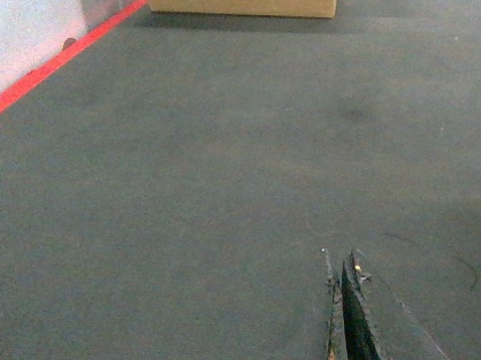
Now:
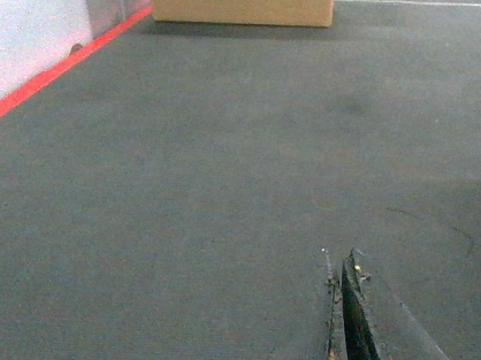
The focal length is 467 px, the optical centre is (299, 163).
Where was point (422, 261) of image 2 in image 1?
[422, 297]
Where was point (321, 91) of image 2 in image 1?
[321, 93]
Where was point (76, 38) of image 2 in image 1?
[69, 32]
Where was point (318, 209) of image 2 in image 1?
[312, 234]
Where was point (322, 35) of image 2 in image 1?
[325, 27]
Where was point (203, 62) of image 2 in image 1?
[199, 59]
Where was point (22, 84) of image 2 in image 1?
[12, 84]
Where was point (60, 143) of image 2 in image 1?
[47, 153]
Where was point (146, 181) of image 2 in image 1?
[134, 199]
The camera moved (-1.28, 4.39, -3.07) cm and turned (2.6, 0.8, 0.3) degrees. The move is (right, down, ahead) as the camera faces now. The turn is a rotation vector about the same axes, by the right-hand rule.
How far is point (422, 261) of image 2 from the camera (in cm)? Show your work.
Match in image 1: (422, 297)
Lens distortion: small
With the camera's turn undone = (422, 297) rotated by (-2.6, -0.8, -0.3) degrees = (418, 319)
Parallax in y = 319 − 261 = 58 px
Pixels from centre = 319 − 163 = 156 px
Depth = (focal length × move down − pixels from centre × move ahead) / parallax = (467 × 4.39 − 156 × (-3.07)) / 58 = (2050.13 − (-478.92)) / 58 = 2529.05 / 58 = 43.6 cm
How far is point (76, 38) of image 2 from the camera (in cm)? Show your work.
Match in image 1: (69, 32)
Lens distortion: small
With the camera's turn undone = (69, 32) rotated by (-2.6, -0.8, -0.3) degrees = (63, 55)
Parallax in y = 55 − 38 = 17 px
Pixels from centre = 55 − 163 = -108 px
Depth = (focal length × move down − pixels from centre × move ahead) / parallax = (467 × 4.39 − (-108) × (-3.07)) / 17 = (2050.13 − 331.56) / 17 = 1718.57 / 17 = 101.1 cm
